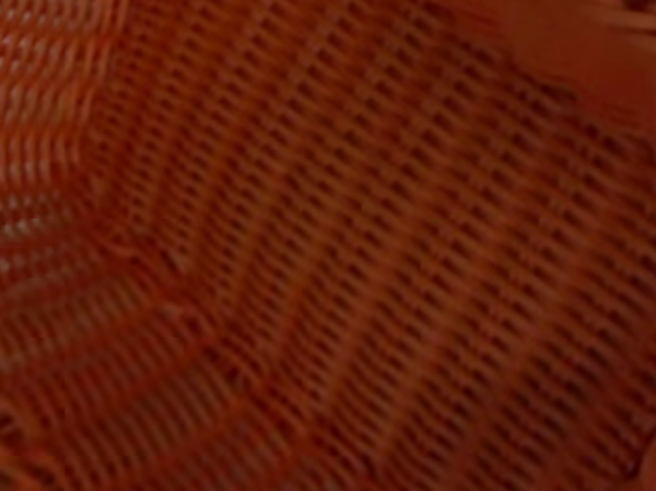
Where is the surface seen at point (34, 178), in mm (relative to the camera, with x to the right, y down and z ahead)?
(-102, -23, 387)

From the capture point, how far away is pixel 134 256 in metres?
0.38

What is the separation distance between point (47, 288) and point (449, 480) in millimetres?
140

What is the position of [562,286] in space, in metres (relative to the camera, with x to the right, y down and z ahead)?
(0.062, 0.011, 0.298)

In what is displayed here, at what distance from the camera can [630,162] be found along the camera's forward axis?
283mm

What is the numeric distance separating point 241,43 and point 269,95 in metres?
0.02

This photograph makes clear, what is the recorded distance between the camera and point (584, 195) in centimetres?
29.1

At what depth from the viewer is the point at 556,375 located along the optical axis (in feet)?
0.99

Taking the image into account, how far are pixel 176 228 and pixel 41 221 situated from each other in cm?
4.8

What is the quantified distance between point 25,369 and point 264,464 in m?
0.08

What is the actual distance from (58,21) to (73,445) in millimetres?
138

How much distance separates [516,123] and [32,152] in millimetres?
175

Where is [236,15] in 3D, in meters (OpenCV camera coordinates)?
(-0.029, -0.072, 0.350)

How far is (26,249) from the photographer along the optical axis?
1.212 ft

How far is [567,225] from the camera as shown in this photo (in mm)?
295

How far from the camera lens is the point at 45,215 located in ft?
1.25

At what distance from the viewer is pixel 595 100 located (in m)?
0.28

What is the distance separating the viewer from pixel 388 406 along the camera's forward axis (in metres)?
0.33
